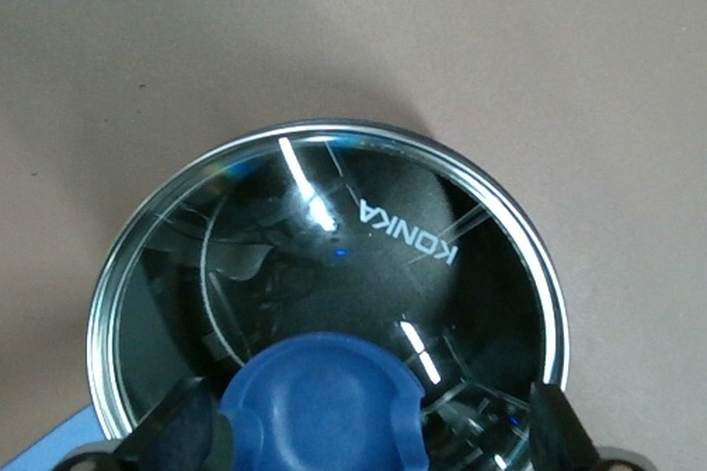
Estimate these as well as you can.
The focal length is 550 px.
In the gripper's frame, the lid at (352, 229) sits relative to its pointing line, up or down, at 48 mm up.
Laterally, the lid at (352, 229) lies away from the gripper tips by 12 mm left.
Measured along the approach axis, the fingertips are short of the lid at (352, 229) by 67 mm.
